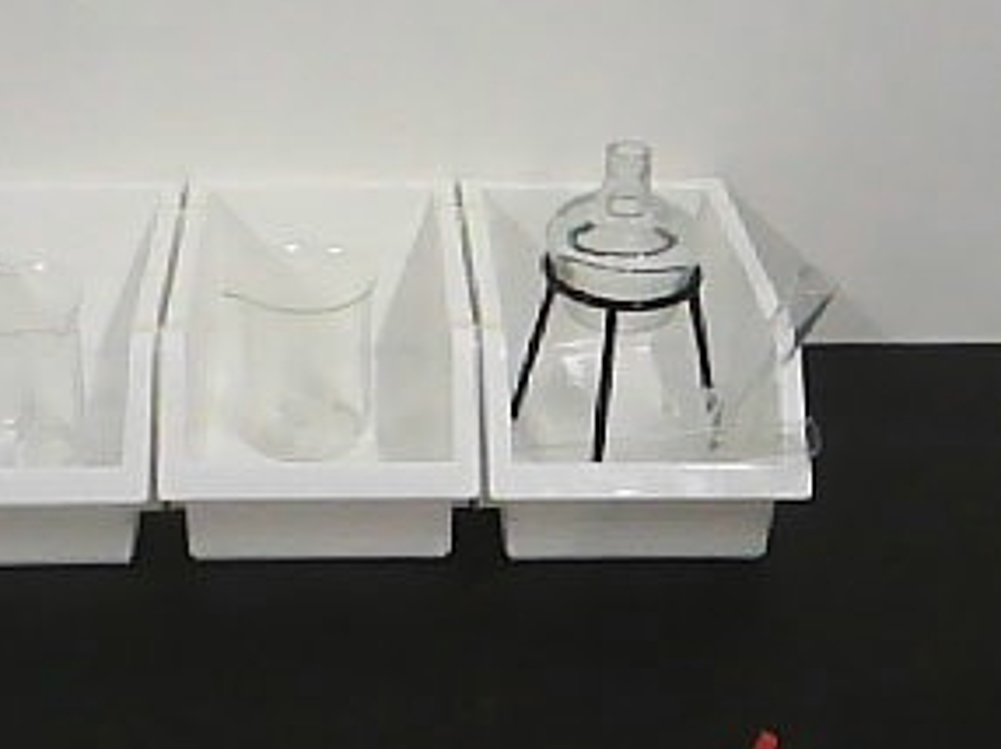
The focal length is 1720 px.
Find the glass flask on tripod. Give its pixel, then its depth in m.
(621, 260), 0.888 m
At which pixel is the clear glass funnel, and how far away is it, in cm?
(761, 306), 88.2 cm
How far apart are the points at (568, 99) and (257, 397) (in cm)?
24.7
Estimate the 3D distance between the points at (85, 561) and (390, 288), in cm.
26.1
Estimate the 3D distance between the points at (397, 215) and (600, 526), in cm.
24.0
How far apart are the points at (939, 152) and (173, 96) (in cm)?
44.7
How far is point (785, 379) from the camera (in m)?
0.834
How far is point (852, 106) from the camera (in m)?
0.987
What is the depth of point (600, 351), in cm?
102.0
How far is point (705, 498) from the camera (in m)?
0.824
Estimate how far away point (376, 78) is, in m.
0.981
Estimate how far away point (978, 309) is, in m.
1.050
